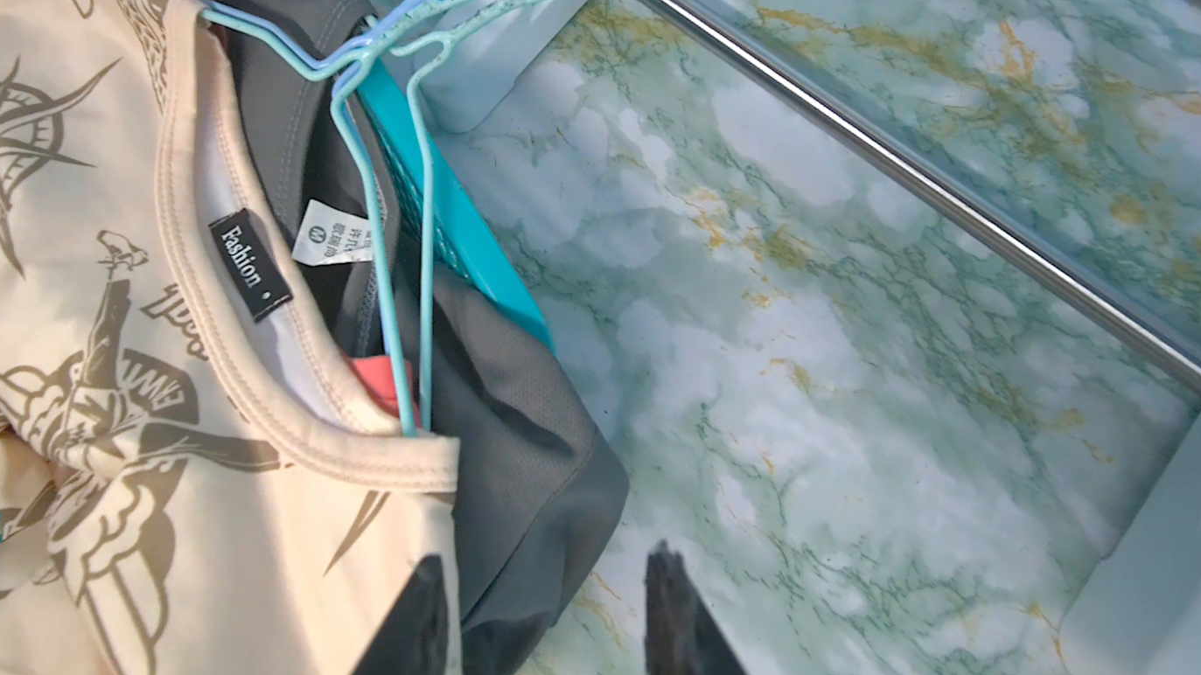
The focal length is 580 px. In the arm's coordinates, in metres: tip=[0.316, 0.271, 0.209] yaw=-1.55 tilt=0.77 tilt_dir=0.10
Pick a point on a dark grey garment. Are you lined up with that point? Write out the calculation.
Dark grey garment: pixel (529, 433)
Going straight down, the gripper lands at: (556, 519)
Error right in the image: about -0.007 m
Error up in the image: about 0.025 m
Image right, in the arm's axes = (cos(yaw), sin(yaw)) = (cos(-1.55), sin(-1.55)) = (0.021, -1.000)
Image up, in the arm's axes = (-sin(yaw), cos(yaw)) = (1.000, 0.021)
Move = error right * image right + error up * image up = -0.007 * (0.021, -1.000) + 0.025 * (1.000, 0.021) = (0.025, 0.008) m
New position = tip + move = (0.316, 0.271) + (0.025, 0.008) = (0.341, 0.279) m
Length of the move = sqrt(0.025^2 + 0.008^2) = 0.026 m
Lined up (within 0.02 m)? 0.026 >= 0.02, so no
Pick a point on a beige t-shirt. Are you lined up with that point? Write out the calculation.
Beige t-shirt: pixel (66, 249)
Going straight down, the gripper lands at: (556, 519)
Error right in the image: about -0.172 m
Error up in the image: about 0.083 m
Image right, in the arm's axes = (cos(yaw), sin(yaw)) = (cos(-1.55), sin(-1.55)) = (0.021, -1.000)
Image up, in the arm's axes = (-sin(yaw), cos(yaw)) = (1.000, 0.021)
Move = error right * image right + error up * image up = -0.172 * (0.021, -1.000) + 0.083 * (1.000, 0.021) = (0.079, 0.174) m
New position = tip + move = (0.316, 0.271) + (0.079, 0.174) = (0.395, 0.445) m
Length of the move = sqrt(0.079^2 + 0.174^2) = 0.191 m
Lined up (within 0.02 m)? 0.191 >= 0.02, so no
